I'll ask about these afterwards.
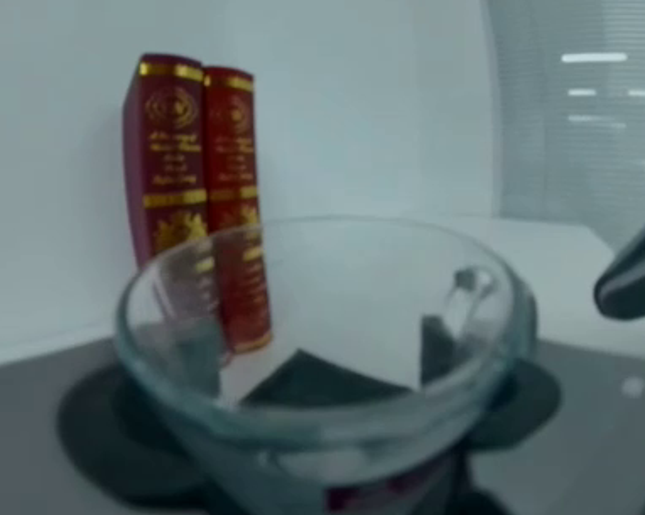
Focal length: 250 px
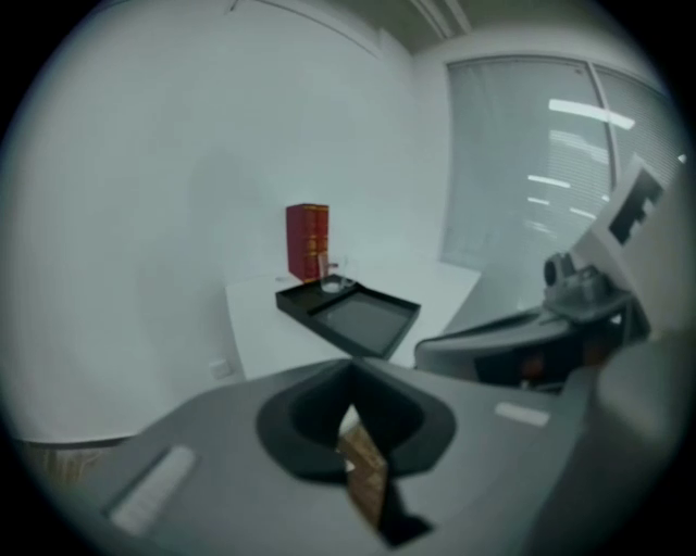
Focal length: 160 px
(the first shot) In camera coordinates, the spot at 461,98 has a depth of 0.710m.
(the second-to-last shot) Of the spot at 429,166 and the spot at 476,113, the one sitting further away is the spot at 429,166.
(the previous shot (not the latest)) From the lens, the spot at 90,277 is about 0.253m away.
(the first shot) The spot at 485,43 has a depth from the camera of 0.581m.
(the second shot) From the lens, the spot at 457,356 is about 0.075m away.
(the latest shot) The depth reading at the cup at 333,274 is 0.442m.
